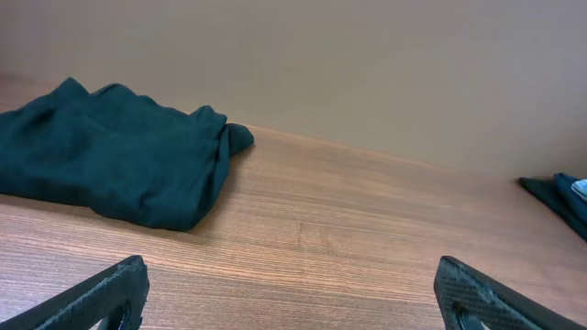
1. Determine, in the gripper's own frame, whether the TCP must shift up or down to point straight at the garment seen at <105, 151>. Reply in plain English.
The gripper should go down.
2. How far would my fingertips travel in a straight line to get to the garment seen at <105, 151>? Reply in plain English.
Around 340 mm to the garment seen at <105, 151>.
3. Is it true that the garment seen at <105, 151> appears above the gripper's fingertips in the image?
Yes.
